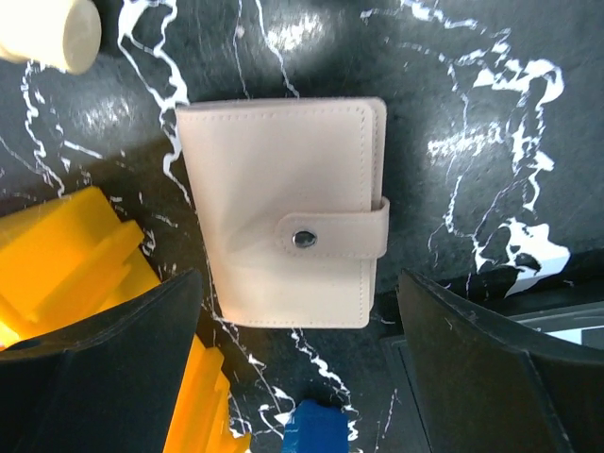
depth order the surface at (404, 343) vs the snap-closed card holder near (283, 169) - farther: The surface at (404, 343).
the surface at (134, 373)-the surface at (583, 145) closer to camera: The surface at (134, 373).
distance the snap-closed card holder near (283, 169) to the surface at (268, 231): 27 mm.
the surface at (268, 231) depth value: 151 mm.
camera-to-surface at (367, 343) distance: 209 mm.
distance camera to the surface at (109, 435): 80 mm.
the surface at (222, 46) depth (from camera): 137 mm.
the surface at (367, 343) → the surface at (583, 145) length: 138 mm.
